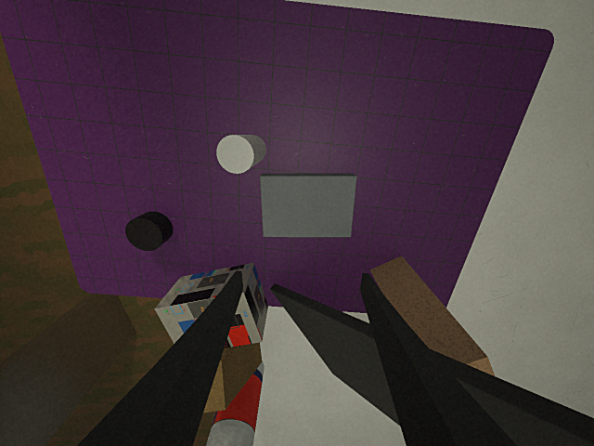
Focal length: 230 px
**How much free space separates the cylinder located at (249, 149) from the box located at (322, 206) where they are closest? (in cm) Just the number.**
1

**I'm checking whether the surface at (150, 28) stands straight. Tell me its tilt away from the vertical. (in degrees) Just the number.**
90

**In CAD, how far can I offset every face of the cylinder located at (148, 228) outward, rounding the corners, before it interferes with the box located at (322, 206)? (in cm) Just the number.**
10

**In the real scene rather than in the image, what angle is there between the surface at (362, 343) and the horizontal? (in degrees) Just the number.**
50

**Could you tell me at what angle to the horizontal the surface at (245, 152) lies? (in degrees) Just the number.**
0

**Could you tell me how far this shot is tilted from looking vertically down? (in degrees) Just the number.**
21

